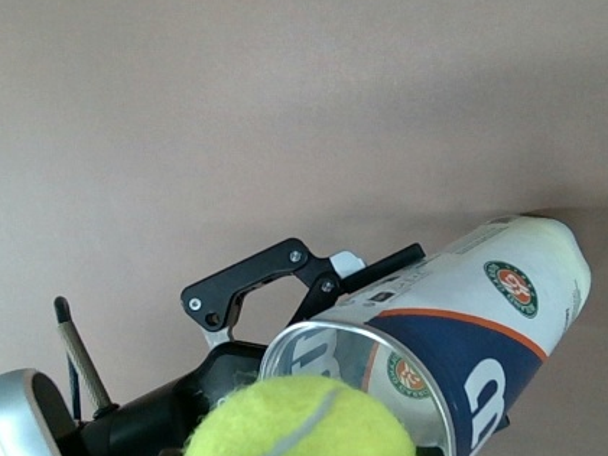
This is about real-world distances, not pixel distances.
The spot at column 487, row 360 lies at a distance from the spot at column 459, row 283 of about 3.6 centimeters.
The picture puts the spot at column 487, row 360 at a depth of 19.0 centimeters.
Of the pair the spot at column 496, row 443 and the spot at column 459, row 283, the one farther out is the spot at column 496, row 443.
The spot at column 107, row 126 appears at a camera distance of 58.9 centimeters.
